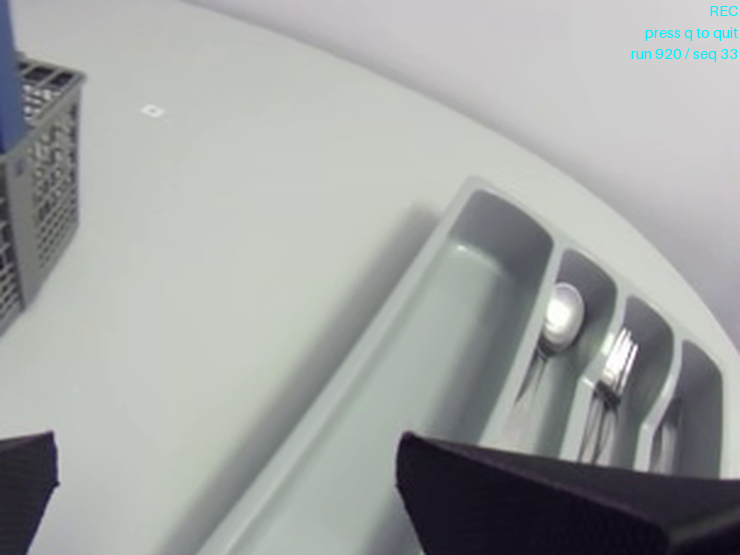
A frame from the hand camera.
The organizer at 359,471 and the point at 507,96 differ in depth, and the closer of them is the organizer at 359,471.
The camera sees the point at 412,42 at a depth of 24.6 inches.
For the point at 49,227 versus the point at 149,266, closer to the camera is the point at 49,227.
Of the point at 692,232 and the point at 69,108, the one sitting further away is the point at 692,232.
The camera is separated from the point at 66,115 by 9.9 inches.
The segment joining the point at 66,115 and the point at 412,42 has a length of 18.6 inches.
